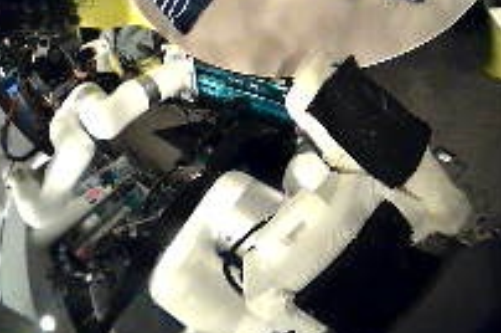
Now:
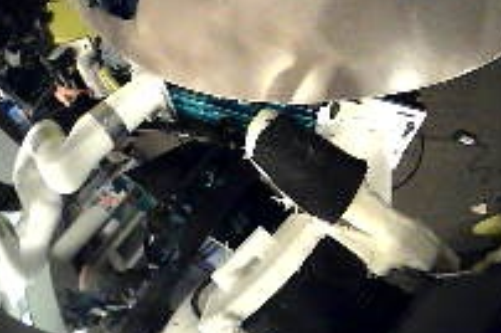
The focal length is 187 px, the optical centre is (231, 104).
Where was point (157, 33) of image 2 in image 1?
[207, 27]
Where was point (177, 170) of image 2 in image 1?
[194, 136]
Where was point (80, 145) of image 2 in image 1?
[124, 100]
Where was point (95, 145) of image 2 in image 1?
[137, 102]
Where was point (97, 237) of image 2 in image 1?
[77, 229]
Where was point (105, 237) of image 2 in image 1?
[85, 230]
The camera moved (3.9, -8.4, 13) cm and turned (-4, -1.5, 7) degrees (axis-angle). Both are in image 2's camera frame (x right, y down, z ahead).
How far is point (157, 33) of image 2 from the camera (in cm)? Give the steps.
Same point in image 1: (207, 27)
Lens distortion: too large to triangulate
Estimated depth ≈ 23.9 cm
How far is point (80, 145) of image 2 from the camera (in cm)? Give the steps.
Same point in image 1: (124, 100)
Lens distortion: too large to triangulate
Estimated depth ≈ 29.0 cm
